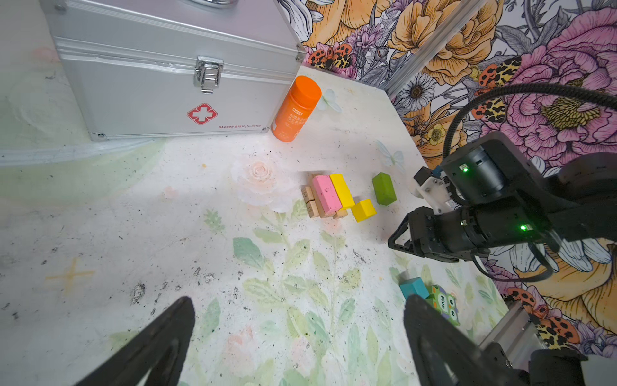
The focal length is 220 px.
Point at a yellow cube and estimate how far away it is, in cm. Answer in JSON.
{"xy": [344, 193], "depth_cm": 37.9}
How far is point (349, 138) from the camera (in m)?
0.548
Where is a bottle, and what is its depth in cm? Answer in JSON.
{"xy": [303, 97], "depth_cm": 35.2}
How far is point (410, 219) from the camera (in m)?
0.347
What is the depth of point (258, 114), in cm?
36.2
